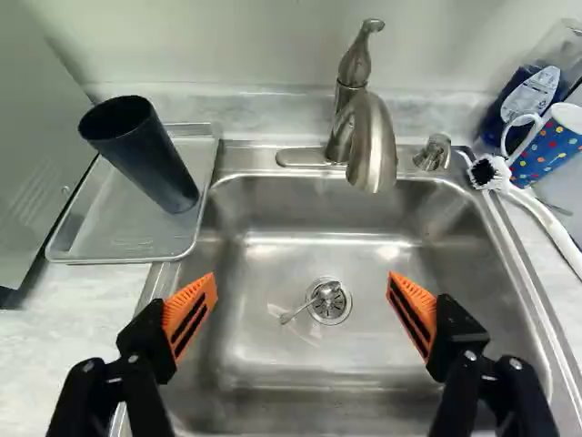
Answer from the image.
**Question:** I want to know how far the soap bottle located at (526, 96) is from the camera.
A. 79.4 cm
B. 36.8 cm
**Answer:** B.

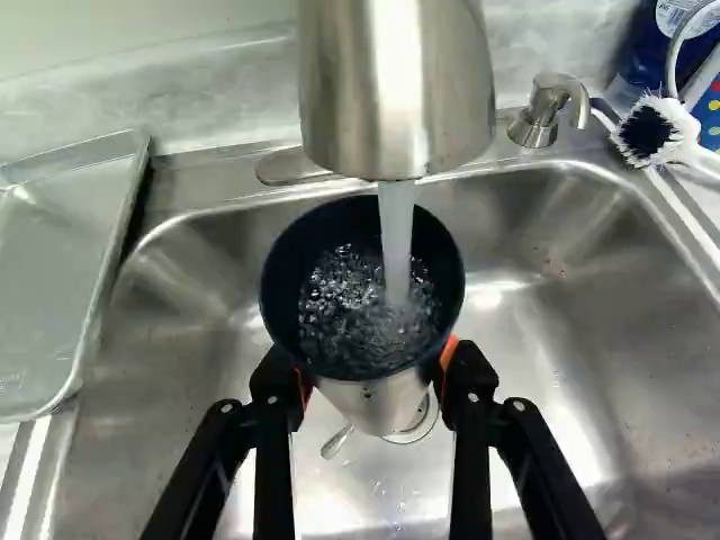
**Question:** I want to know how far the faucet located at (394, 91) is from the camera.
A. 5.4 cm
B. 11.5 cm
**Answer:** A.

